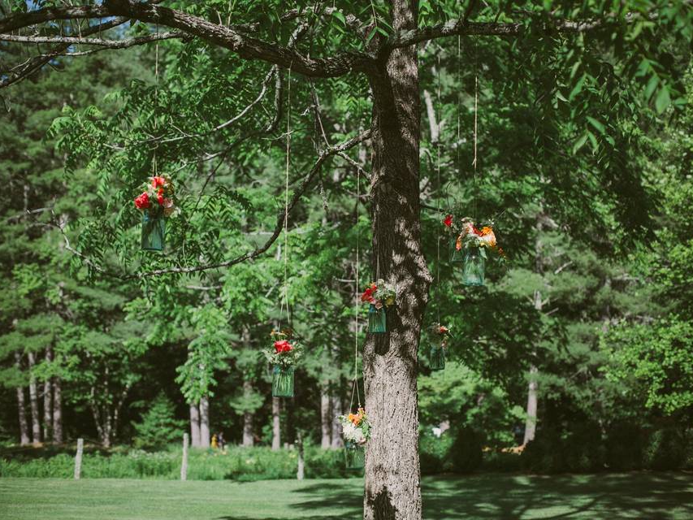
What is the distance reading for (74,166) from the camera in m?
8.47

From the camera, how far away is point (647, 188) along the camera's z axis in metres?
11.2

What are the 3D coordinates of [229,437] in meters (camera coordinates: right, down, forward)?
(-6.32, 9.59, 35.75)

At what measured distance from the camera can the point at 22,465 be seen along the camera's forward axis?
17.3m

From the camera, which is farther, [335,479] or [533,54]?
[335,479]

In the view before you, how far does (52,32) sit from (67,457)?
16.0 metres

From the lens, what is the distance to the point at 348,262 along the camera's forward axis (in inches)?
631

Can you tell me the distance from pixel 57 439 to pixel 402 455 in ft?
77.7

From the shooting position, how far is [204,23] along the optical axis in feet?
14.5

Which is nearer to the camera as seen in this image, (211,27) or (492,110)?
(211,27)

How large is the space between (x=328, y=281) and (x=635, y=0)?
11667 millimetres

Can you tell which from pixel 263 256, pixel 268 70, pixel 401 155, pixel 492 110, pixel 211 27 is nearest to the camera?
pixel 211 27

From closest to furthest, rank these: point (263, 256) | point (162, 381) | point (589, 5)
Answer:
point (589, 5), point (263, 256), point (162, 381)

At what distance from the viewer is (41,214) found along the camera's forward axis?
24565mm

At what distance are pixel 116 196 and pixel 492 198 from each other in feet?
18.7

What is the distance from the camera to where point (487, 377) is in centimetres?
1317

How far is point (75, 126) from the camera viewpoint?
8.22m

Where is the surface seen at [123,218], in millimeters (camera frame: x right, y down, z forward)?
(-2626, -482, 7785)

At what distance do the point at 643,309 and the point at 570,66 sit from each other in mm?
19248

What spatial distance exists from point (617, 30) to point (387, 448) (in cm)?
353

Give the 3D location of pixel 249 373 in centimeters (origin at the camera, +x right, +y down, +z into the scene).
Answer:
(-350, 411, 2397)

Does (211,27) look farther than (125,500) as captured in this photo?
No

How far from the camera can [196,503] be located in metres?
13.0
